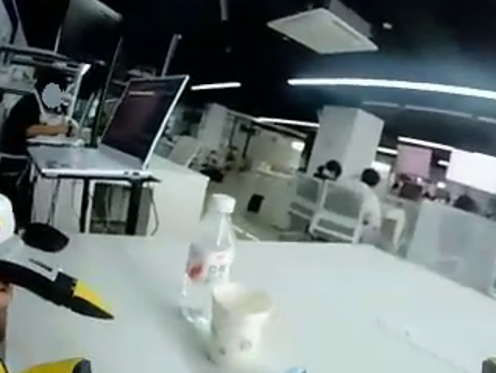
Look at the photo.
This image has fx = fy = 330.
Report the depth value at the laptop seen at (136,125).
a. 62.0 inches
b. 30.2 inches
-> b
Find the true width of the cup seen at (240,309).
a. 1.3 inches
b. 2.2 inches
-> b
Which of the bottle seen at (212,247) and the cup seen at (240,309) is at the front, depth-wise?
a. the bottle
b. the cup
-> b
